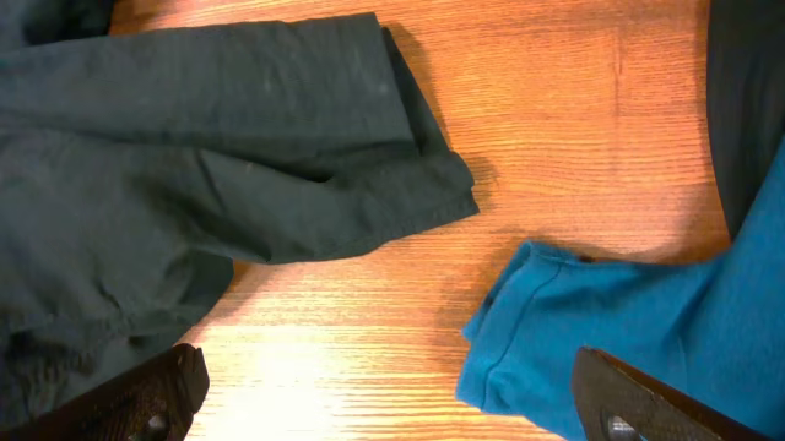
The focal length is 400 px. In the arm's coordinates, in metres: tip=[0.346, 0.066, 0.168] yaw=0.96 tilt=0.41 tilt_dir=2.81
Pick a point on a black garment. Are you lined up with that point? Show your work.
Black garment: at (211, 145)
Spot straight below the gripper: (420, 261)
Gap right in the image: about -0.139 m
Gap up in the image: about 0.078 m
Image right, in the arm's axes = (cos(yaw), sin(yaw)) = (cos(0.96), sin(0.96)) = (0.574, 0.819)
Image up, in the arm's axes = (-sin(yaw), cos(yaw)) = (-0.819, 0.574)
Move = gap right * image right + gap up * image up = -0.139 * (0.574, 0.819) + 0.078 * (-0.819, 0.574) = (-0.144, -0.069) m
Goal = tip + move = (0.346, 0.066) + (-0.144, -0.069) = (0.202, -0.003) m
Length of the move = sqrt((-0.144)^2 + (-0.069)^2) = 0.160 m
Lined up (within 0.02 m)? 0.160 >= 0.02, so no
